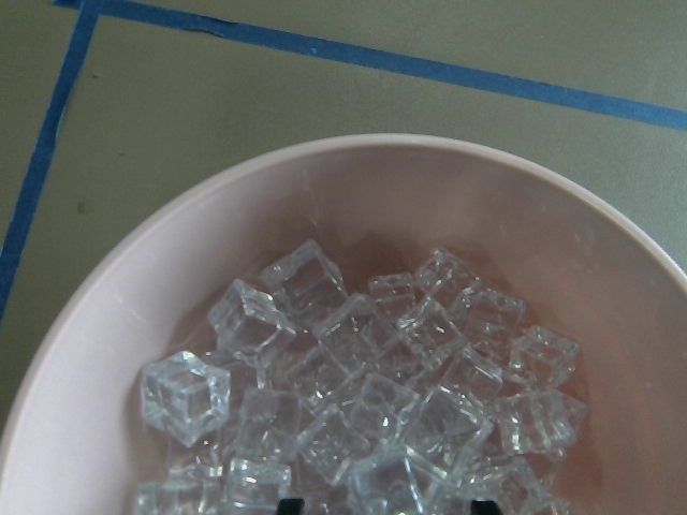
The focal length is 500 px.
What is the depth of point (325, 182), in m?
0.155
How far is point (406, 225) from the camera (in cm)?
18.1
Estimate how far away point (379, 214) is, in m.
0.175
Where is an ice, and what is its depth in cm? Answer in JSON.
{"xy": [185, 392], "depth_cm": 17.7}
